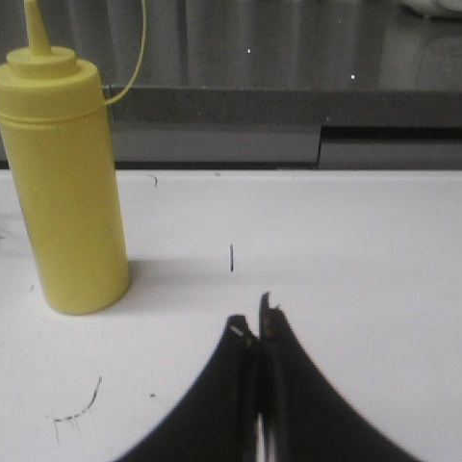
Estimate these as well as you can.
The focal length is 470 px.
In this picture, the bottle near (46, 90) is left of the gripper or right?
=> Left.
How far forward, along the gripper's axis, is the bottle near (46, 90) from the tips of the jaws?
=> 17.0 centimeters.
